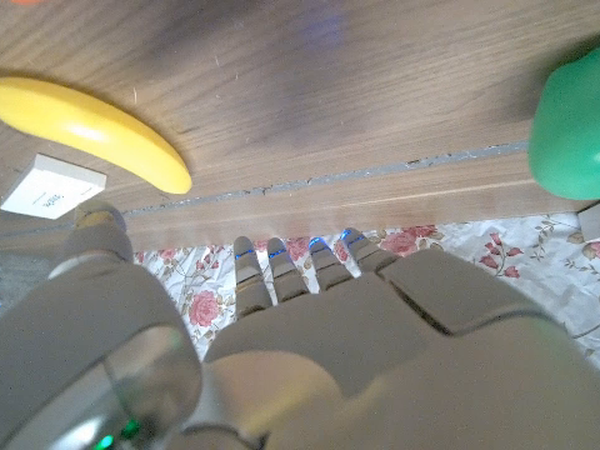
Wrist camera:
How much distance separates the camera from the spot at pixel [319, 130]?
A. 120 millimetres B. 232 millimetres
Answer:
B
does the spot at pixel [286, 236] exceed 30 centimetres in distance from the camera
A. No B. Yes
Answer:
B
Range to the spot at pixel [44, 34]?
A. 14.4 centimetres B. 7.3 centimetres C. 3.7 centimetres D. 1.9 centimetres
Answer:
A
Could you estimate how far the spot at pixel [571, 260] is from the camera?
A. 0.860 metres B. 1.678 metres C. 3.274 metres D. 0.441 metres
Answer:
D
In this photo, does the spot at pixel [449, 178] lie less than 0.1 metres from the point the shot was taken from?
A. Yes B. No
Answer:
B
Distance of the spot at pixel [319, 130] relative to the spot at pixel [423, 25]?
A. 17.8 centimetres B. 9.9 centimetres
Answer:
B
